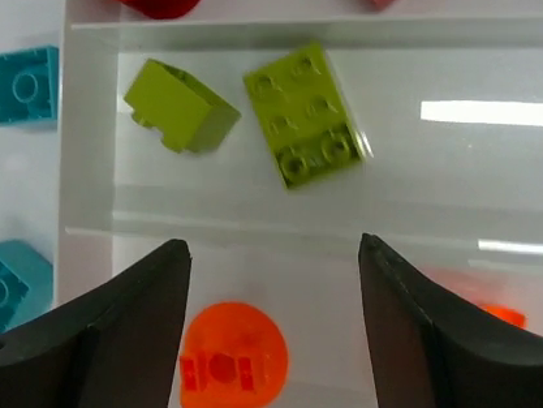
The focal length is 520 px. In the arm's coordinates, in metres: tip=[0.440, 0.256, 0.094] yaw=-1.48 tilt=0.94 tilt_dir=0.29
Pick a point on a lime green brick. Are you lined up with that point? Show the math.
Lime green brick: at (168, 99)
Where the gripper would land if lowered straight down: (320, 235)
Offset right in the image: about -0.048 m
Offset up in the image: about 0.052 m
Image right, in the arm's axes = (cos(yaw), sin(yaw)) = (cos(-1.48), sin(-1.48)) = (0.091, -0.996)
Image up, in the arm's axes = (-sin(yaw), cos(yaw)) = (0.996, 0.091)
Move = offset right * image right + offset up * image up = -0.048 * (0.091, -0.996) + 0.052 * (0.996, 0.091) = (0.047, 0.053) m
New position = tip + move = (0.440, 0.256) + (0.047, 0.053) = (0.487, 0.309) m
Distance to move = sqrt(0.047^2 + 0.053^2) = 0.071 m
Lined up (within 0.02 m)? 0.071 >= 0.02, so no
